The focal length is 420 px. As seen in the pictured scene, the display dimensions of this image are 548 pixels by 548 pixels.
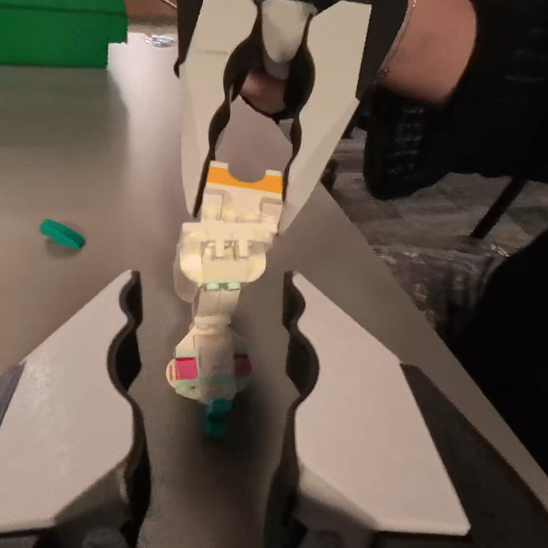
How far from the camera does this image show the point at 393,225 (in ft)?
5.149

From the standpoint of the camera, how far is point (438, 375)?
0.773 feet

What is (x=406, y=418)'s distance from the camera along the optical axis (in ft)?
0.268

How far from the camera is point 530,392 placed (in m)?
0.301

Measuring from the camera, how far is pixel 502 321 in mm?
358

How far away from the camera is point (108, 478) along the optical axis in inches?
2.45

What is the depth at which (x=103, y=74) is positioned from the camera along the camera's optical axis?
15.89 inches

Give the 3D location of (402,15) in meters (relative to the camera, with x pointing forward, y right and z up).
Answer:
(0.200, 0.052, 0.107)

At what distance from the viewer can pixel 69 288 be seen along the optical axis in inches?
8.54

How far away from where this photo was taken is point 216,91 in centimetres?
18.9

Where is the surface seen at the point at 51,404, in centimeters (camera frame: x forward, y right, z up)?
(7.5, -4.4, -2.6)
